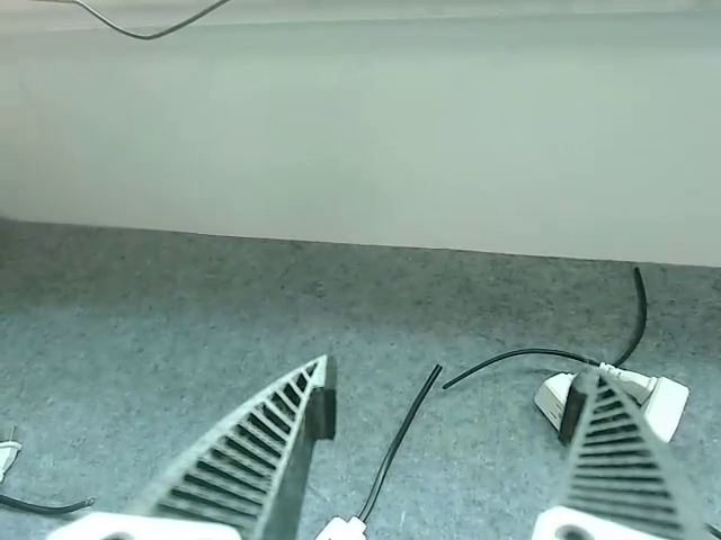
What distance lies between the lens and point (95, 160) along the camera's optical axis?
539 mm

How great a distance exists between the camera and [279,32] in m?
0.39

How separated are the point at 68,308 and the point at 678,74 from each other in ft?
1.86

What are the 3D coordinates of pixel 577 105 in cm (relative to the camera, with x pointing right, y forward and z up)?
(15.1, 38.0, 12.4)

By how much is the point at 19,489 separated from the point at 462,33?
0.47 metres

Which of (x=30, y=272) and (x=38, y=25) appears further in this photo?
(x=30, y=272)

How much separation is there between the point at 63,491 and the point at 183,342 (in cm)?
14.4

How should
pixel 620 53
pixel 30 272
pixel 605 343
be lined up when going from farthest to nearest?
pixel 30 272 → pixel 605 343 → pixel 620 53

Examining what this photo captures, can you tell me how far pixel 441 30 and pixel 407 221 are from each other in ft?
0.62

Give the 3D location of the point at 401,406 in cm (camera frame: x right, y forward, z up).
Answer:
(2.2, 40.5, -10.8)

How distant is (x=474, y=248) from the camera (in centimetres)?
51.4

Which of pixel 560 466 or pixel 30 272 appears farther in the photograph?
pixel 30 272

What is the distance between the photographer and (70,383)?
450 millimetres

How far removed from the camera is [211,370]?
0.45 m

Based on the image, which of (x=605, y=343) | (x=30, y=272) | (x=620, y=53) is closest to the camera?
(x=620, y=53)

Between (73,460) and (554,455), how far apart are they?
36.9 cm

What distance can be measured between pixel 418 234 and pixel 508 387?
0.597 ft

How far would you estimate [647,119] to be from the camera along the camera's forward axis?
37.7 cm

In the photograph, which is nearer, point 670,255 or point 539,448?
point 539,448

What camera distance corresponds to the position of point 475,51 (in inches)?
14.37

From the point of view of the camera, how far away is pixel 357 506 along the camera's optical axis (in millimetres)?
358

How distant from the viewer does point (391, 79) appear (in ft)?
1.30

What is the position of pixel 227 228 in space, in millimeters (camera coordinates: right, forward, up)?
(-168, 577, 48)
